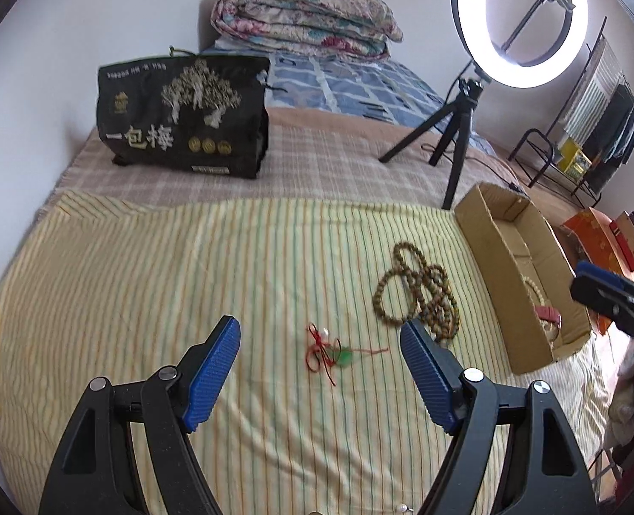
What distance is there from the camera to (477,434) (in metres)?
0.045

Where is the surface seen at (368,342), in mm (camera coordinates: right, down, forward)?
(45, 75, 219)

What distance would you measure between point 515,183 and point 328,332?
25.49 inches

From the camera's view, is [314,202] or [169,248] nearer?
[169,248]

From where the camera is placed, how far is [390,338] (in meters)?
0.225

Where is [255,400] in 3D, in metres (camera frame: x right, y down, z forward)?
(-0.046, 0.107, 0.173)

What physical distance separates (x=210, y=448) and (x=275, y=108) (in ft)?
1.640

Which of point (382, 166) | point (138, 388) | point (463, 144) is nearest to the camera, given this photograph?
point (138, 388)

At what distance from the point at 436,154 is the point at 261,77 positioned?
332 mm

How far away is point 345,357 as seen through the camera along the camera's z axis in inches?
8.16

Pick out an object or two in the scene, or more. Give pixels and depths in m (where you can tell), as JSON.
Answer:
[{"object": "striped cloth", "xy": [146, 282], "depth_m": 0.199}, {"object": "red knotted cord charm", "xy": [326, 352]}]

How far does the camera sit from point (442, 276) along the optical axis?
0.277m

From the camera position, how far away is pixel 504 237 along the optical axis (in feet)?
1.139

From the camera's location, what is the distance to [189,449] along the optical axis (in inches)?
1.85

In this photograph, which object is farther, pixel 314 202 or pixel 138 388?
pixel 314 202

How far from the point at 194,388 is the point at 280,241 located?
0.646 feet

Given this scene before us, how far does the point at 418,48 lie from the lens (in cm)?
111.7

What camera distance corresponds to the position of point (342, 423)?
175 mm
